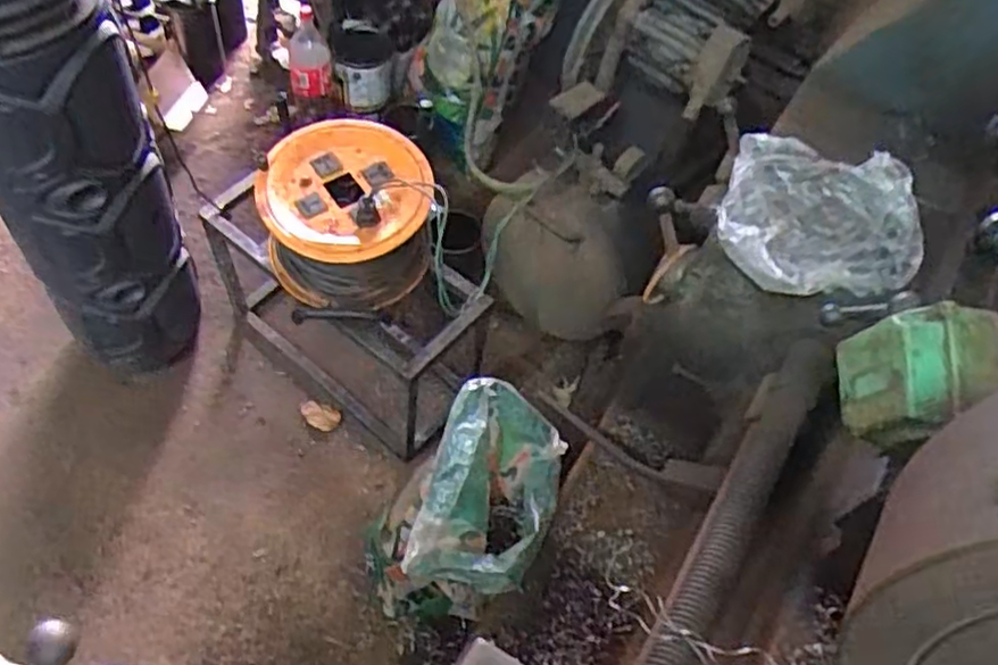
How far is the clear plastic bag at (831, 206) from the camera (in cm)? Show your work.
Opposite edges: (715, 230), (922, 230)
Real size ≈ 22.9 cm
Apparent size = 922 − 715 = 207 px
Focal length ≈ 770 px
Depth = focal length × real size / apparent size = 770 × 22.9 / 207 = 85.2 cm
